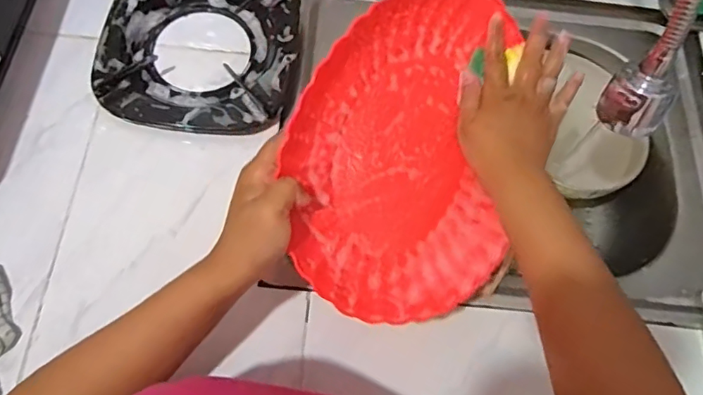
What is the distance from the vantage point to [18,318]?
47.8cm

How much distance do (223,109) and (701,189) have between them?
533 millimetres

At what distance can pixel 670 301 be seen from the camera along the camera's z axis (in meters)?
0.548

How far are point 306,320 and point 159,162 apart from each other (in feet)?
0.742

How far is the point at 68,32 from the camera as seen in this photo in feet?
1.945

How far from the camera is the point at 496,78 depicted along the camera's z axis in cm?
45.8

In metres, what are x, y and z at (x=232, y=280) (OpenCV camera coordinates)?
(-0.088, 0.061, 0.381)

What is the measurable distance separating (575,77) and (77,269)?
1.628 ft

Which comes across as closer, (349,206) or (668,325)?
(349,206)

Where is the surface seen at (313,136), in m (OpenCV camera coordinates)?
(-0.031, -0.049, 0.420)

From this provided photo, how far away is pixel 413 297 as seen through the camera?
1.437ft

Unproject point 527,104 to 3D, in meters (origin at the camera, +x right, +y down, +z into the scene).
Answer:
(0.151, -0.080, 0.453)

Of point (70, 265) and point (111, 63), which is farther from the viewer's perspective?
point (111, 63)

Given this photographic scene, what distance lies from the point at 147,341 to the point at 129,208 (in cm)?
18.7

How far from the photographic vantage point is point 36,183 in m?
0.528

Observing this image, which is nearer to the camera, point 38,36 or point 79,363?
point 79,363

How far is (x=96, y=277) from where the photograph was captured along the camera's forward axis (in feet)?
1.624

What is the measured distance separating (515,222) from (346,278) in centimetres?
14.0

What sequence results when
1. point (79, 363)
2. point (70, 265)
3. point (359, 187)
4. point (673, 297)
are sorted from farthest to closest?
point (673, 297), point (70, 265), point (359, 187), point (79, 363)

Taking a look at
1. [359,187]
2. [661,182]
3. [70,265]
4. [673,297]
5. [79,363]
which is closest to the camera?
[79,363]

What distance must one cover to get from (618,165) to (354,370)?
1.336 ft

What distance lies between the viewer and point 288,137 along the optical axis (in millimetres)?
391

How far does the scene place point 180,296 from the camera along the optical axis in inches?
15.08
